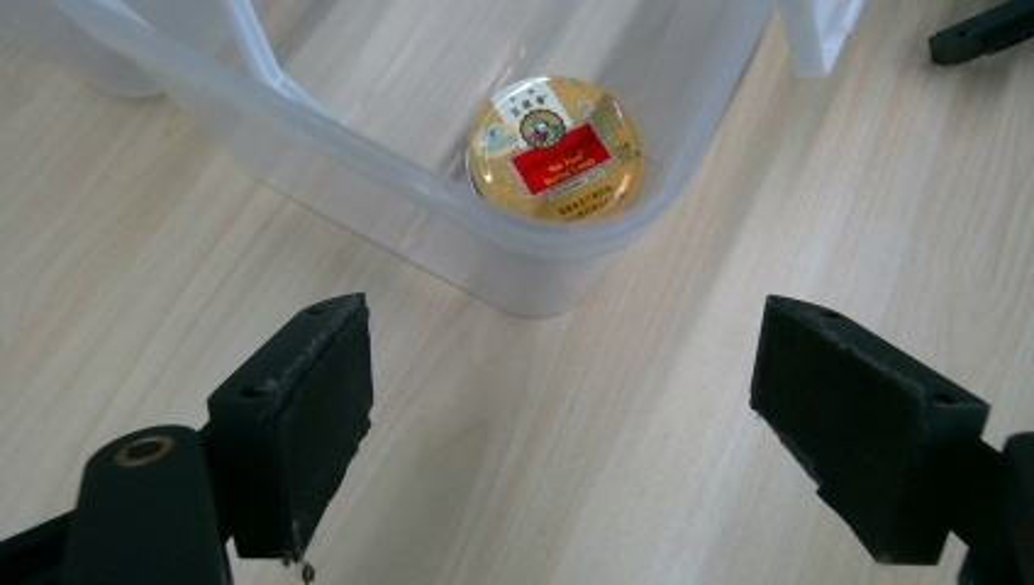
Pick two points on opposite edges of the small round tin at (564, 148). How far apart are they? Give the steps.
Physical size ≈ 6.8 cm
Endpoints: (469, 148), (640, 148)
Apparent size = 640 - 469 = 171 px
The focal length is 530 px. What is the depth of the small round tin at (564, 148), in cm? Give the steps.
Depth = focal length × physical size / apparent size = 530 × 6.8 / 171 = 21.1 cm
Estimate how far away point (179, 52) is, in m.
0.14
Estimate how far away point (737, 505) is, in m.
0.20
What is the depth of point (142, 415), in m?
0.20
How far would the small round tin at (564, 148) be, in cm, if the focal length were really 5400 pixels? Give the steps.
Depth = focal length × physical size / apparent size = 5400 × 6.8 / 171 = 214.7 cm
